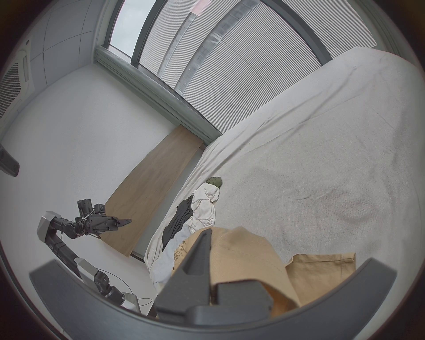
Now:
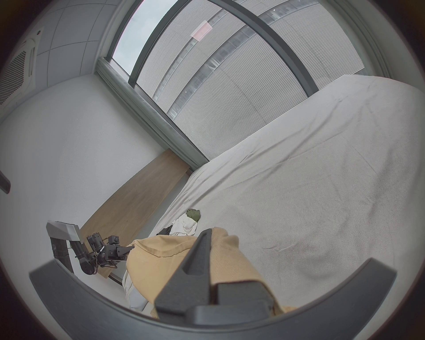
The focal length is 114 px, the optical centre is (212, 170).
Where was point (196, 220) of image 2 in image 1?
[219, 186]
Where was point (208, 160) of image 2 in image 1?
[221, 133]
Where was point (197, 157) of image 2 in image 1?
[210, 131]
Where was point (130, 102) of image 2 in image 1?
[135, 82]
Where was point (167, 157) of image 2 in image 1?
[180, 133]
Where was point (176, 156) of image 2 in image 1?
[189, 132]
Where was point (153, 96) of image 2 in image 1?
[157, 75]
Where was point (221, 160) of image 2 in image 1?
[237, 130]
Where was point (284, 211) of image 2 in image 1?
[313, 164]
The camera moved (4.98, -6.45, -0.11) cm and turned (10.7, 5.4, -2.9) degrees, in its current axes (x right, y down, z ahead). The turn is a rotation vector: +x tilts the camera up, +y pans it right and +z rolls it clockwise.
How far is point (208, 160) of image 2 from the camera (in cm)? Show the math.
In image 1: (221, 133)
Lens distortion: small
Without the rotation = (221, 133) rotated by (-10.7, -5.4, 2.9) degrees = (211, 156)
Disparity in y = 156 - 160 = -4 px, too small to triangulate
Depth by eye ≈ 149.9 cm
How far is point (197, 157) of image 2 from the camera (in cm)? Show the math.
In image 1: (210, 131)
Lens distortion: small
Without the rotation = (210, 131) rotated by (-10.7, -5.4, 2.9) degrees = (201, 153)
Disparity in x = 201 - 197 = 4 px, too small to triangulate
Depth by eye ≈ 142.3 cm
